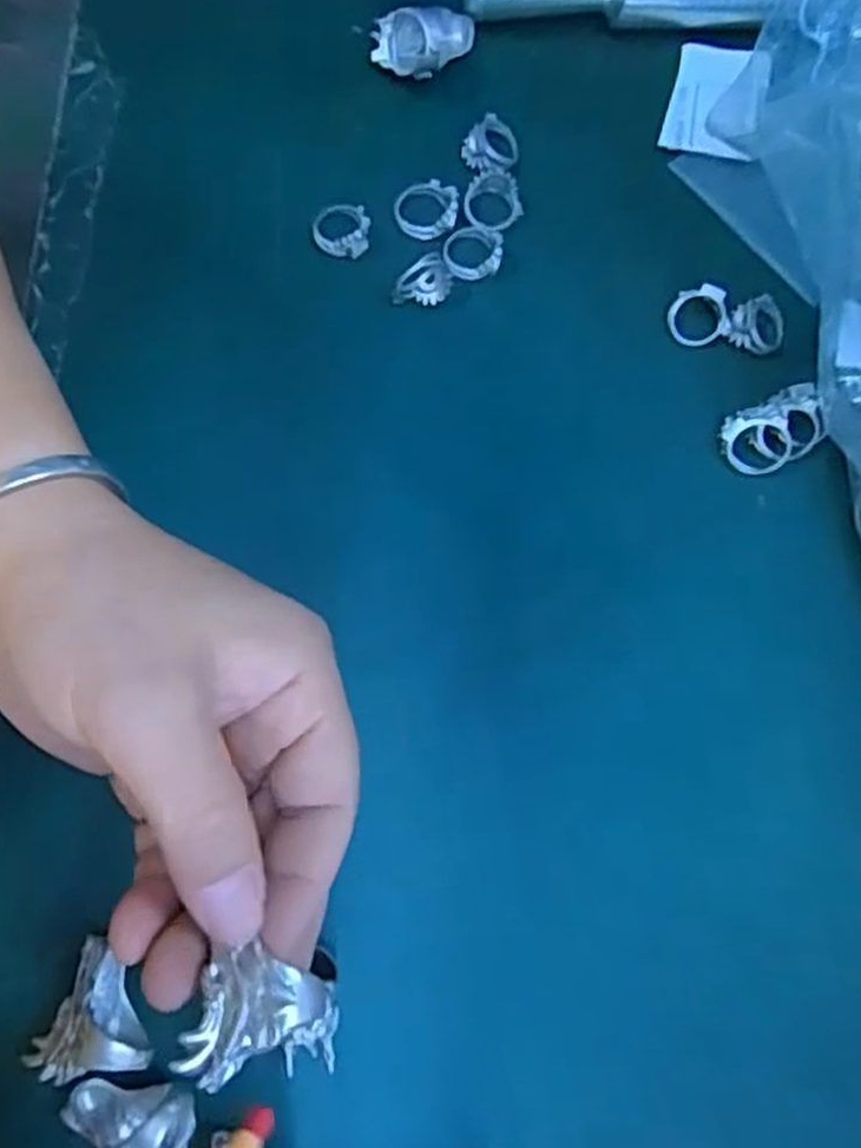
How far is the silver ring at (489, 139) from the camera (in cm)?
33.1
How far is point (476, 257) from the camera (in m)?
0.320
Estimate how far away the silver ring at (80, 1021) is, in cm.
25.1
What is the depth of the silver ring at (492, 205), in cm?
32.7
